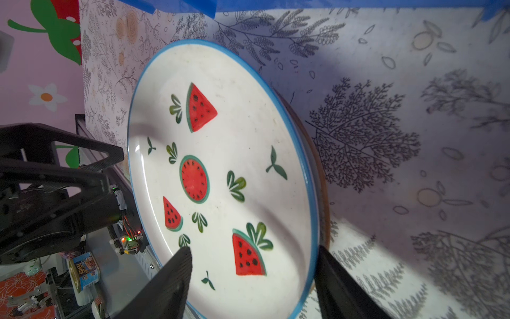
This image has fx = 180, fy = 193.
The gripper backs away from the bare floral-printed table cover at pixel <392, 81> by moving to the left.
From the camera's view, relative to the pale flower plate at pixel <222, 177>, the bare floral-printed table cover at pixel <392, 81> is on the right.
the on-screen vertical direction for getting the pale flower plate at pixel <222, 177> to the bare floral-printed table cover at pixel <392, 81> is up
